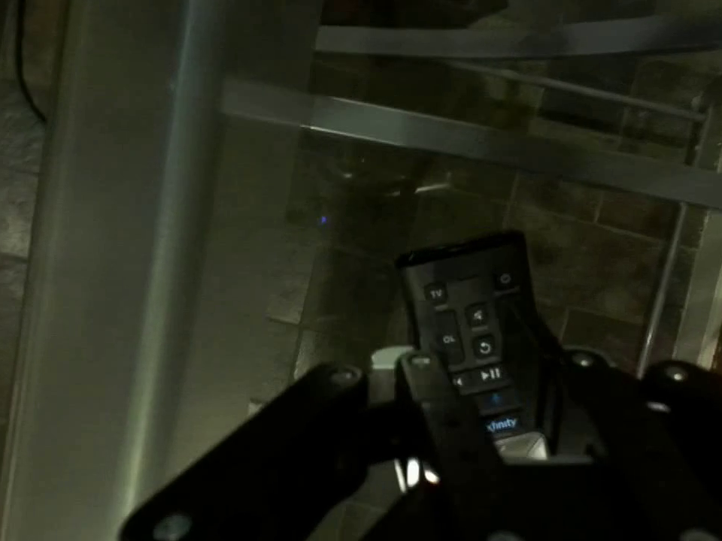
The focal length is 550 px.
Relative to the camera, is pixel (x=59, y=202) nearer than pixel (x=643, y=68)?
Yes
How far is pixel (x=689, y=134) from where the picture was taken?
94.4 centimetres
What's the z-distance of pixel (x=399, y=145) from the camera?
24.5 centimetres
